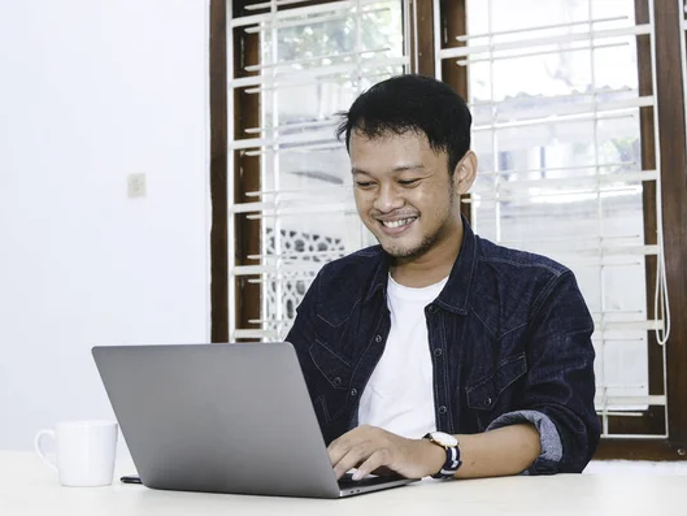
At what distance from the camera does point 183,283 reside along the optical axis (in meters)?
3.18

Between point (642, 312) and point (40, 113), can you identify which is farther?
point (40, 113)

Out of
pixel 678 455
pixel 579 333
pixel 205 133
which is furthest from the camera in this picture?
pixel 205 133

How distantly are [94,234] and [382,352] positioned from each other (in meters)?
1.82

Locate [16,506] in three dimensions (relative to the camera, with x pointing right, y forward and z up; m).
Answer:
(-0.37, 1.12, -0.28)

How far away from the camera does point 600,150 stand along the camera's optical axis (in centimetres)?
276

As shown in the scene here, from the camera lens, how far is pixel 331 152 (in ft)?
10.3

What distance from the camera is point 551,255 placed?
2698 mm

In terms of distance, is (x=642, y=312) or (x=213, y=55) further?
(x=213, y=55)

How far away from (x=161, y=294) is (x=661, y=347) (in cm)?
154

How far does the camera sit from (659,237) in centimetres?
260

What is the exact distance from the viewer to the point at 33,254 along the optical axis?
3.42 metres

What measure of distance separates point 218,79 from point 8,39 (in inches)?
33.5

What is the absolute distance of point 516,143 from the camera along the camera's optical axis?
2853 mm

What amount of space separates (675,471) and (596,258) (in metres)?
0.59

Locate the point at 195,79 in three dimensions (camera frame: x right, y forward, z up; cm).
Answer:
(-48, 322, 57)

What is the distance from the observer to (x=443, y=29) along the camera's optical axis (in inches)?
118

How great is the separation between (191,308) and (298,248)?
1.27 feet

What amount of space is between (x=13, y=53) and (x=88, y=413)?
1291mm

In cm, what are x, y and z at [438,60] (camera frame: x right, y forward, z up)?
(28, 295, 59)

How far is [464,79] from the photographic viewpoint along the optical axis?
9.75ft

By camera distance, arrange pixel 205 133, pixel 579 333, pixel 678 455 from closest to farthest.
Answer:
pixel 579 333, pixel 678 455, pixel 205 133

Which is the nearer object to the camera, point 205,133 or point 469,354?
point 469,354
